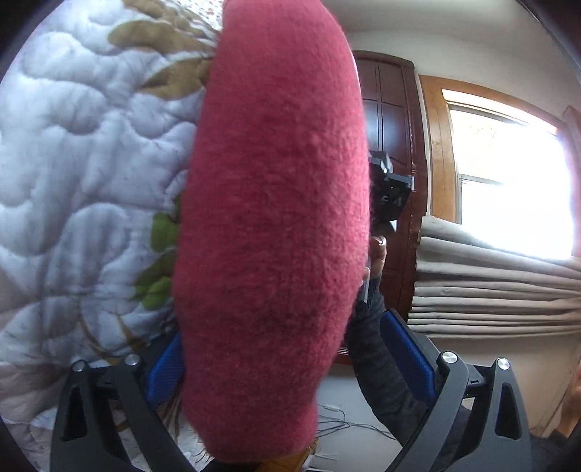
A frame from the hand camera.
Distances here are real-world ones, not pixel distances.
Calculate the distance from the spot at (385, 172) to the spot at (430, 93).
Roughly 1.301 m.
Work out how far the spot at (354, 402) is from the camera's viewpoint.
About 1.051 m from the camera.
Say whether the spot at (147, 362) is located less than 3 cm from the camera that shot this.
Nope
